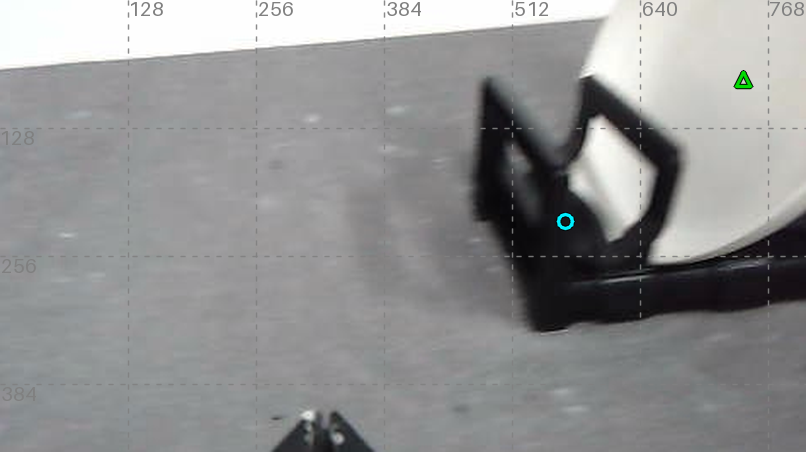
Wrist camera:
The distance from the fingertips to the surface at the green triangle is 0.328 m.
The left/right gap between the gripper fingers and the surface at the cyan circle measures 0.100 m to the right.
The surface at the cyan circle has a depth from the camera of 0.319 m.
